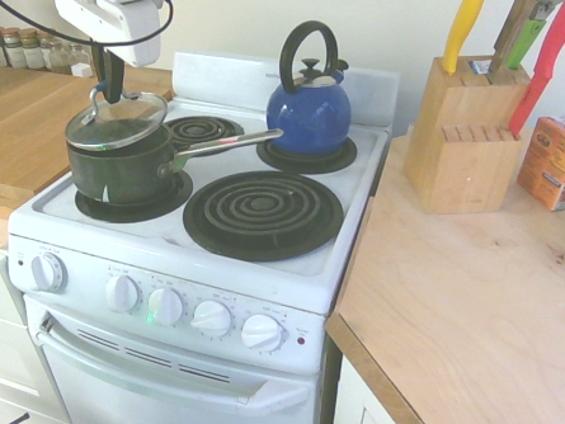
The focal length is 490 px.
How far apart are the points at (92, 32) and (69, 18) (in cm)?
5.8
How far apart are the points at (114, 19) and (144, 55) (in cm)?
5.7
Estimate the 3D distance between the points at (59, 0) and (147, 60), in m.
0.186
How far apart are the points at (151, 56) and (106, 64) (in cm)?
10.0
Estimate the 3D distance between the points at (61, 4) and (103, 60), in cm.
9.7
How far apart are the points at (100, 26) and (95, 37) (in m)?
0.026
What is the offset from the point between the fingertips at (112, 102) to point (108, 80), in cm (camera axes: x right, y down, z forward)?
0.7, -2.1, -4.1
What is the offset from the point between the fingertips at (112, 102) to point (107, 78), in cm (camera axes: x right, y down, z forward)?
0.6, -2.5, -4.2
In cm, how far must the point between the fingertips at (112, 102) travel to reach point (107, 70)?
6.1
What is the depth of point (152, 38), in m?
0.596
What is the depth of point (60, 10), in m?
0.686
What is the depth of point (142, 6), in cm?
57.7
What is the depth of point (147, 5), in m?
0.581
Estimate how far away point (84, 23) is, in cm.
65.2
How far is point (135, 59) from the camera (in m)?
0.597
